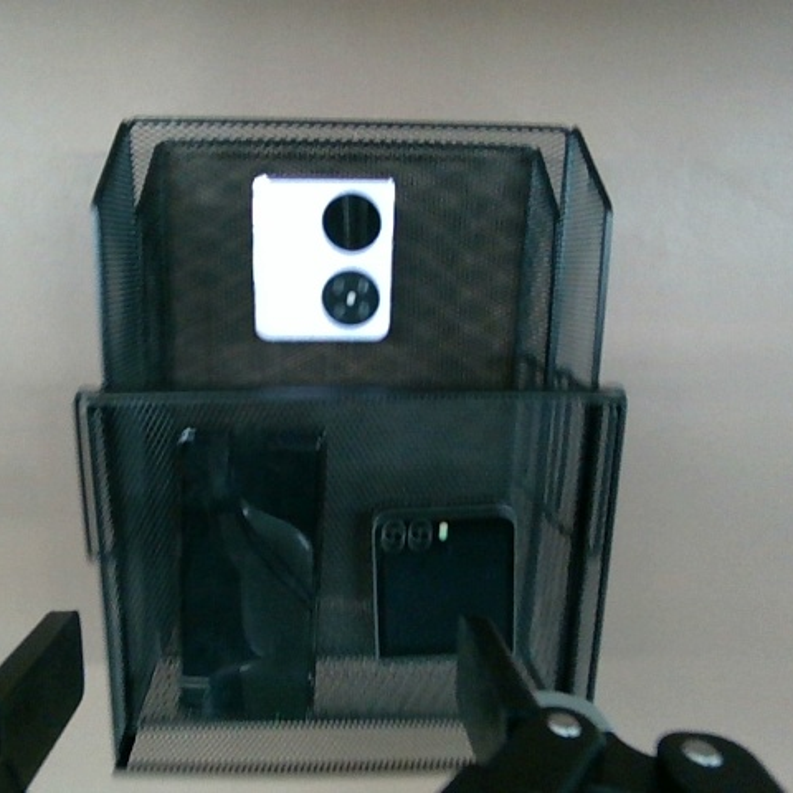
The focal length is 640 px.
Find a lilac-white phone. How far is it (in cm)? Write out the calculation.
Location: (322, 255)
Endpoints: (322, 179), (322, 341)
Size in the image = 341 - 179 = 162 px
True size ≈ 8.5 cm
Distance = focal length × true size / size in the image = 640 × 8.5 / 162 = 33.6 cm
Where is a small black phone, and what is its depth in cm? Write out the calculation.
Location: (445, 579)
Endpoints: (375, 584), (512, 577)
Size in the image = √((512 - 375)² + (584 - 577)²) = 137 px
True size ≈ 7.0 cm
Distance = focal length × true size / size in the image = 640 × 7.0 / 137 = 32.7 cm
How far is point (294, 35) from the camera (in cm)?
39.6
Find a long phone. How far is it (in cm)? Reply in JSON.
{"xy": [250, 570], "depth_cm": 33.1}
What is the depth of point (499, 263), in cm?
42.7
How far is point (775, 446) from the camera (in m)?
0.460
